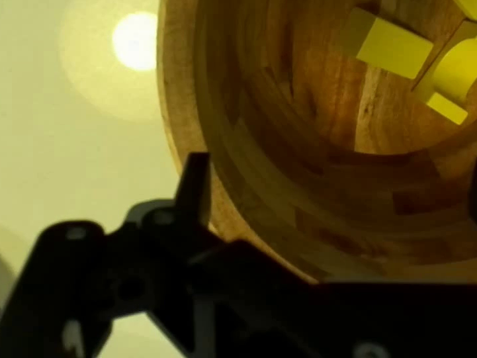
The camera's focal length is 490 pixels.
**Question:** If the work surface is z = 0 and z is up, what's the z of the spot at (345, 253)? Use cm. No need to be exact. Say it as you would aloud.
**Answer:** Ten centimetres

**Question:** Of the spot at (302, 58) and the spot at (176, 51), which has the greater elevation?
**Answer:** The spot at (176, 51)

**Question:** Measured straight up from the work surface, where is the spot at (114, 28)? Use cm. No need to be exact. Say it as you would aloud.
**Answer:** Zero centimetres

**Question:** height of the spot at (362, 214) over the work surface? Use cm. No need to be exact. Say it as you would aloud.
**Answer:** Six centimetres

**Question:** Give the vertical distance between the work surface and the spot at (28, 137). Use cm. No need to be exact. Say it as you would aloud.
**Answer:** Zero centimetres

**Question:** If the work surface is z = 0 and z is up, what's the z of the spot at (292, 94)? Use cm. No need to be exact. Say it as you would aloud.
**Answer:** Two centimetres

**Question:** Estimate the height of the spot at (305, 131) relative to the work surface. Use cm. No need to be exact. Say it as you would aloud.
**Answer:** Two centimetres

